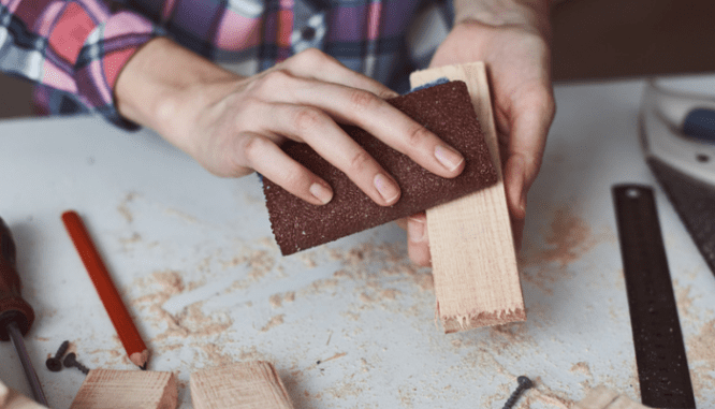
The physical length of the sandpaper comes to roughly 5 inches.
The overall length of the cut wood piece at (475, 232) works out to 5 inches.
